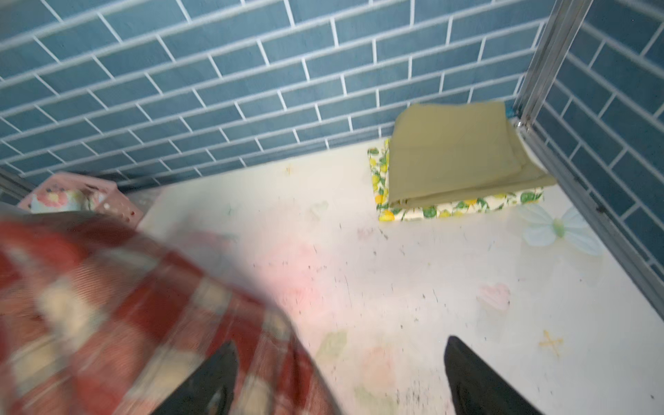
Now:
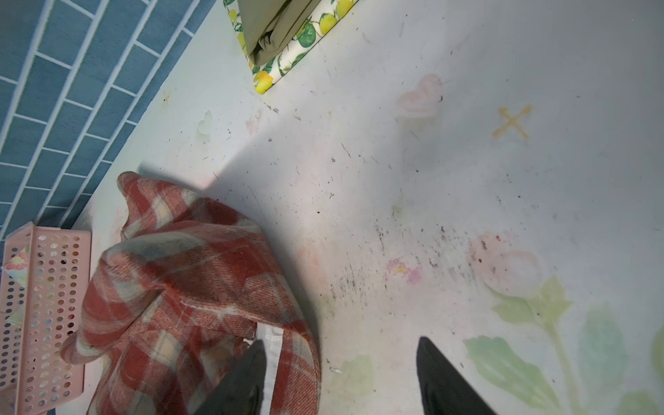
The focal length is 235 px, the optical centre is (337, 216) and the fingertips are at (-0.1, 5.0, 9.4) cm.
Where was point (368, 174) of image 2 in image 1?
[448, 320]
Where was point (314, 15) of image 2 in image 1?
[439, 206]
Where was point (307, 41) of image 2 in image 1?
[428, 215]
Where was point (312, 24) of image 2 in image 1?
[436, 209]
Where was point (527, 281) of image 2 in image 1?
out of view
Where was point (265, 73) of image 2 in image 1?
[391, 213]
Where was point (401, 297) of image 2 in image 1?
out of view
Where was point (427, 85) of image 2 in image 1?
[500, 289]
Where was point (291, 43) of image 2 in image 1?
[416, 209]
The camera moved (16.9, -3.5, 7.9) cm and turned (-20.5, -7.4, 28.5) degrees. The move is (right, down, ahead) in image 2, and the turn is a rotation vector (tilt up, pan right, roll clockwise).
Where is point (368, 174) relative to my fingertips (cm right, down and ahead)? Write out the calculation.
Same point in image 1: (448, 320)
Lens distortion: small
Corrected for the turn = (448, 320) rotated by (20.5, 7.4, -28.5) degrees = (498, 164)
Parallax in x = 498 - 368 = 130 px
Pixels from centre = 498 - 337 = 161 px
Depth = (focal length × move right - pixels from centre × move ahead) / parallax = (235 × 16.9 - 161 × 7.9) / 130 = (3971.5 - 1271.9) / 130 = 2699.6 / 130 = 20.8 cm
Right of the camera ≈ 2.8 cm
Down from the camera ≈ -3.5 cm
Offset = (right, down, depth) - fingertips = (2.8, -3.5, 20.8) - (-0.1, 5.0, 9.4) = (2.9, -8.5, 11.4) cm
Between the fingers? no
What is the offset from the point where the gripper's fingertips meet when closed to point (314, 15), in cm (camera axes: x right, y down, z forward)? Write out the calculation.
Same point in image 1: (439, 206)
Lens distortion: small
Corrected for the turn = (439, 206) rotated by (20.5, 7.4, -28.5) degrees = (449, 47)
Parallax in x = 449 - 314 = 135 px
Pixels from centre = 449 - 337 = 112 px
Depth = (focal length × move right - pixels from centre × move ahead) / parallax = (235 × 16.9 - 112 × 7.9) / 135 = (3971.5 - 884.8) / 135 = 3086.7 / 135 = 22.9 cm
Right of the camera ≈ -2.2 cm
Down from the camera ≈ -18.5 cm
Offset = (right, down, depth) - fingertips = (-2.2, -18.5, 22.9) - (-0.1, 5.0, 9.4) = (-2.1, -23.5, 13.5) cm
Between the fingers? no
